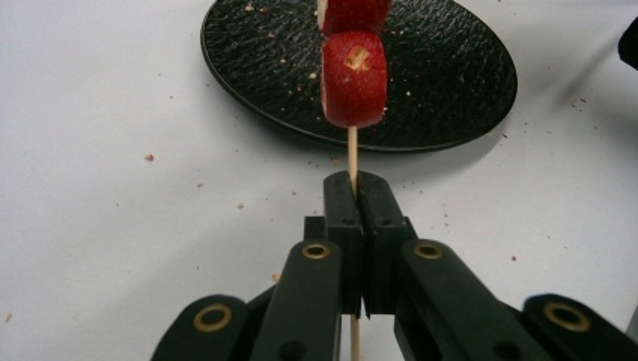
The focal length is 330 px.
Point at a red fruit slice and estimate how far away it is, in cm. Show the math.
Location: (352, 56)
Endpoints: (353, 32), (353, 125)
Size in the image = 125 - 32 = 93 px
Physical size: about 2.6 cm
Distance = focal length * physical size / size in the image = 330 * 2.6 / 93 = 9.2 cm
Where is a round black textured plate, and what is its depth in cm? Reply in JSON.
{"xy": [450, 65], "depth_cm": 22.9}
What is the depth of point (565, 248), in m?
0.16
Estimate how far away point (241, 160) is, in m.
0.17
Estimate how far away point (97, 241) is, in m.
0.14
